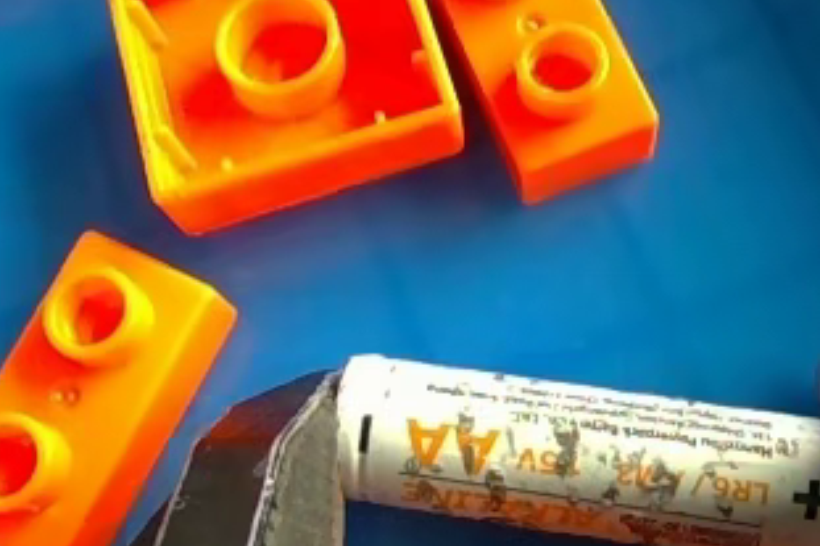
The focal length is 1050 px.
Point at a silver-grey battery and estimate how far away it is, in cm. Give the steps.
Pixel: (591, 468)
Opposite edges: (586, 535), (607, 389)
Size in the image = sqrt((607 - 586)**2 + (535 - 389)**2) = 148 px
Actual size ~ 1.4 cm
Distance = focal length * actual size / size in the image = 1050 * 1.4 / 148 = 9.9 cm
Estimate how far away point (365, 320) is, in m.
0.12
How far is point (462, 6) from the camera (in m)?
0.11
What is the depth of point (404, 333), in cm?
11.4
